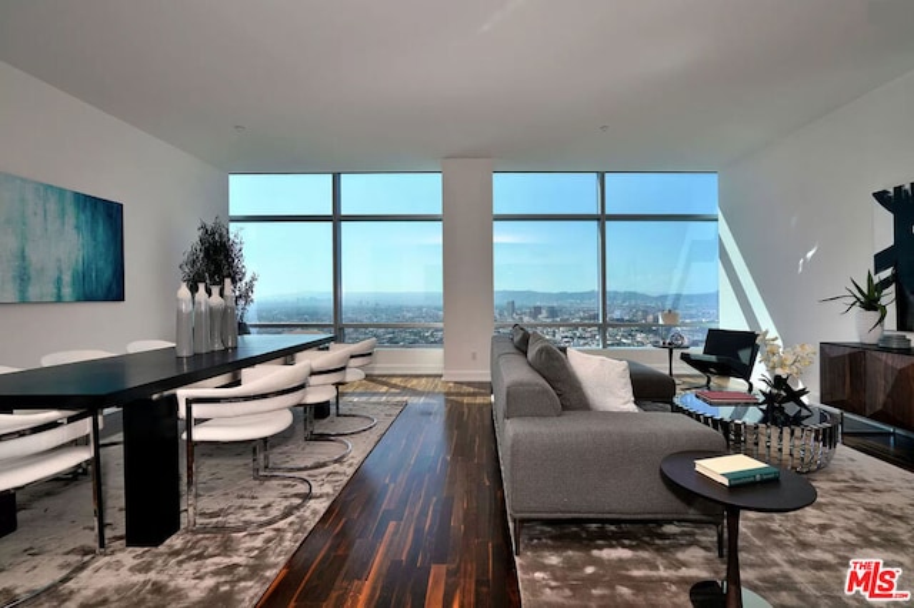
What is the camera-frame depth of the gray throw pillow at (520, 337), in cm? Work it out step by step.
Opposite edges: (520, 324), (520, 351)
Physical size across the line of sight ≈ 21.2 cm
Size in pixels = 351 − 324 = 27 px
Focal length ≈ 460 px
Depth = focal length × physical size / size in pixels = 460 × 21.2 / 27 = 361.2 cm
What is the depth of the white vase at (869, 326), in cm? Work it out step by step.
Opposite edges: (869, 310), (870, 344)
Physical size across the line of sight ≈ 29.5 cm
Size in pixels = √((870 − 869)² + (344 − 310)²) = 34 px
Depth = focal length × physical size / size in pixels = 460 × 29.5 / 34 = 399.1 cm
